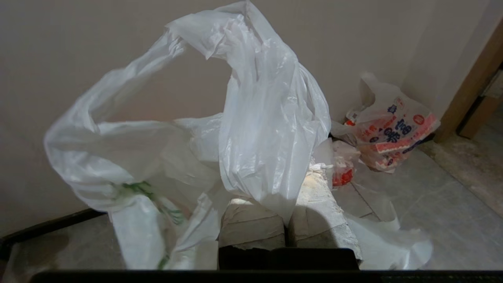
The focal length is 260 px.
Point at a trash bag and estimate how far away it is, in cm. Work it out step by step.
Pixel: (385, 129)
Opposite edges: (361, 155), (404, 95)
Size in the image = sqrt((404 - 361)^2 + (155 - 95)^2) = 74 px
Actual size: about 27.1 cm
Depth = focal length * actual size / size in the image = 260 * 27.1 / 74 = 95.2 cm
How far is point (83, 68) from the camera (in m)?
0.603
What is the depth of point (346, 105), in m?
1.026
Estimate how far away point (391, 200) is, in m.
0.906
